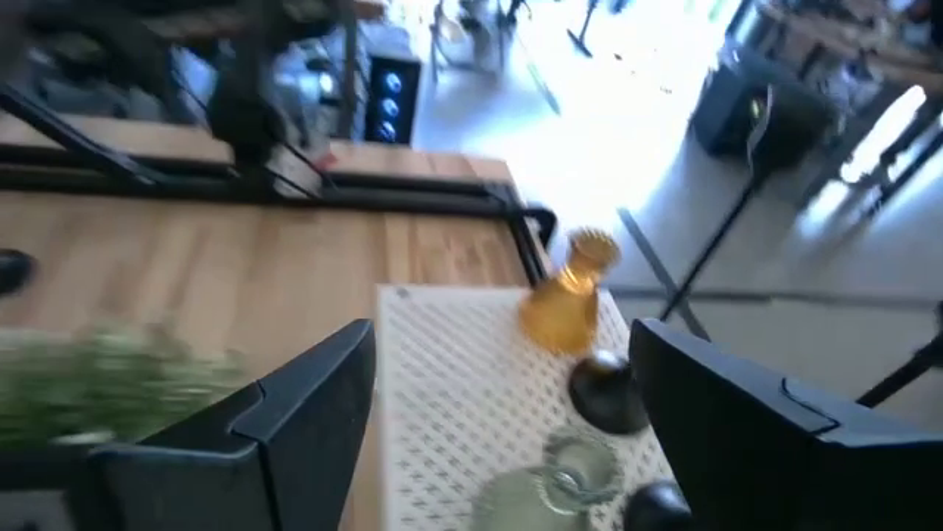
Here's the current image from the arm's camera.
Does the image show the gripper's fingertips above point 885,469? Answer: yes
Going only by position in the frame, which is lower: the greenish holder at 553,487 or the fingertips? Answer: the greenish holder at 553,487
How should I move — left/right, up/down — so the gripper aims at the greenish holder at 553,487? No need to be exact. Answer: 1 inch right, then 5 inches down
